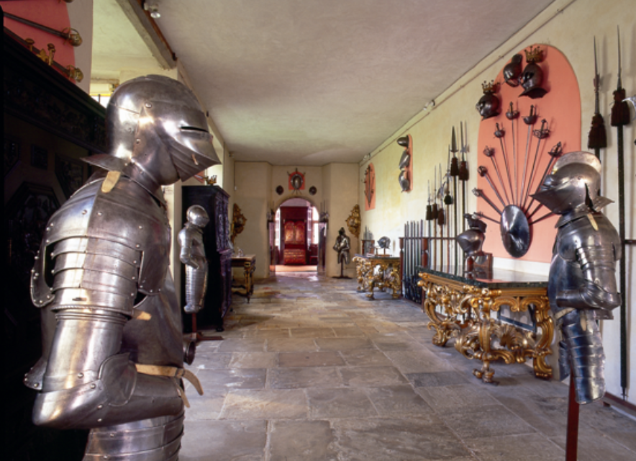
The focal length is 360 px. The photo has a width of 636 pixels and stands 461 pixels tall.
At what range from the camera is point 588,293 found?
1881 millimetres

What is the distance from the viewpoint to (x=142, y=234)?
0.97m

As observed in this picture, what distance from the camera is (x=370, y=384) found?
3116 millimetres

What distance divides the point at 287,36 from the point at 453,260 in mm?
4037

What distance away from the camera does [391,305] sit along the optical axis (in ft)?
22.8

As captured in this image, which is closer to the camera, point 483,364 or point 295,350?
point 483,364

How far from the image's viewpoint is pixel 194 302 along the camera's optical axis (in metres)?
3.92

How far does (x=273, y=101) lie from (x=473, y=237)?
15.2 feet

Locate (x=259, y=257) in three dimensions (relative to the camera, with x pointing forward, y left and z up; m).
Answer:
(11.93, 1.95, -0.90)

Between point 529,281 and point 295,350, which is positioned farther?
point 295,350

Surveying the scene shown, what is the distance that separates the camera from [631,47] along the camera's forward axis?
8.95ft

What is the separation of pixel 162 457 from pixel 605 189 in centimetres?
351

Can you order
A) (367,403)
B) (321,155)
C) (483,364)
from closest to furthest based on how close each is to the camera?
(367,403) → (483,364) → (321,155)

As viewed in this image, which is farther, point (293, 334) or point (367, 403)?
point (293, 334)

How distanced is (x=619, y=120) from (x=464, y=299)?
182cm

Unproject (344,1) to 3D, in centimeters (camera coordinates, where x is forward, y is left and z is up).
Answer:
(371, -28, 236)

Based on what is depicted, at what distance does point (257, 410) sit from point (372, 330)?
2638mm

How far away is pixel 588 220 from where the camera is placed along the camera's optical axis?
193cm

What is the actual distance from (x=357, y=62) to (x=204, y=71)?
231 centimetres

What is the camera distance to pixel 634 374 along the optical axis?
2636 mm

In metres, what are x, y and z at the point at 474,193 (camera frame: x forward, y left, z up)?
(4.87, -2.13, 0.50)

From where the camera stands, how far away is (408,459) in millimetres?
2046

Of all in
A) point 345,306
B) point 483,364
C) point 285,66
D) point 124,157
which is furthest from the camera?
point 345,306
